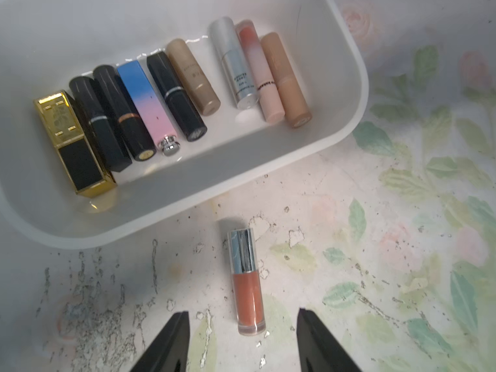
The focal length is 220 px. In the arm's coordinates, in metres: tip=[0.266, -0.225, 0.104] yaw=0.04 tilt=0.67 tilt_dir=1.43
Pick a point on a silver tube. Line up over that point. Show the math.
Silver tube: at (235, 62)
Going straight down, the gripper lands at: (227, 275)
Gap right in the image: about 0.003 m
Gap up in the image: about 0.177 m
Image right, in the arm's axes = (cos(yaw), sin(yaw)) = (cos(0.04), sin(0.04)) = (0.999, 0.040)
Image up, in the arm's axes = (-sin(yaw), cos(yaw)) = (-0.040, 0.999)
Move = gap right * image right + gap up * image up = 0.003 * (0.999, 0.040) + 0.177 * (-0.040, 0.999) = (-0.004, 0.177) m
Target = tip + move = (0.266, -0.225) + (-0.004, 0.177) = (0.262, -0.048) m
Length of the move = sqrt((-0.004)^2 + 0.177^2) = 0.177 m
Lined up already (within 0.02 m)? 0.177 >= 0.02, so no
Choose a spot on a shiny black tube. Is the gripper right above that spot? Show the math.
Shiny black tube: at (99, 127)
Going straight down, the gripper lands at: (227, 275)
Gap right in the image: about -0.104 m
Gap up in the image: about 0.110 m
Image right, in the arm's axes = (cos(yaw), sin(yaw)) = (cos(0.04), sin(0.04)) = (0.999, 0.040)
Image up, in the arm's axes = (-sin(yaw), cos(yaw)) = (-0.040, 0.999)
Move = gap right * image right + gap up * image up = -0.104 * (0.999, 0.040) + 0.110 * (-0.040, 0.999) = (-0.108, 0.106) m
Target = tip + move = (0.266, -0.225) + (-0.108, 0.106) = (0.158, -0.119) m
Length of the move = sqrt((-0.108)^2 + 0.106^2) = 0.151 m
Lined up (within 0.02 m)? 0.151 >= 0.02, so no
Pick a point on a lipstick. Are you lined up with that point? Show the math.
Lipstick: at (247, 279)
Going straight down, the gripper lands at: (227, 275)
Gap right in the image: about 0.014 m
Gap up in the image: about 0.000 m
Image right, in the arm's axes = (cos(yaw), sin(yaw)) = (cos(0.04), sin(0.04)) = (0.999, 0.040)
Image up, in the arm's axes = (-sin(yaw), cos(yaw)) = (-0.040, 0.999)
Move = gap right * image right + gap up * image up = 0.014 * (0.999, 0.040) + 0.000 * (-0.040, 0.999) = (0.014, 0.001) m
Target = tip + move = (0.266, -0.225) + (0.014, 0.001) = (0.280, -0.224) m
Length of the move = sqrt(0.014^2 + 0.001^2) = 0.014 m
Lined up (within 0.02 m)? 0.014 < 0.02, so yes
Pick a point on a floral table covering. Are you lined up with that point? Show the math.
Floral table covering: at (409, 252)
Going straight down, the gripper lands at: (227, 275)
Gap right in the image: about 0.176 m
Gap up in the image: about 0.017 m
Image right, in the arm's axes = (cos(yaw), sin(yaw)) = (cos(0.04), sin(0.04)) = (0.999, 0.040)
Image up, in the arm's axes = (-sin(yaw), cos(yaw)) = (-0.040, 0.999)
Move = gap right * image right + gap up * image up = 0.176 * (0.999, 0.040) + 0.017 * (-0.040, 0.999) = (0.175, 0.024) m
Target = tip + move = (0.266, -0.225) + (0.175, 0.024) = (0.441, -0.201) m
Length of the move = sqrt(0.175^2 + 0.024^2) = 0.177 m
Lined up (within 0.02 m)? 0.177 >= 0.02, so no
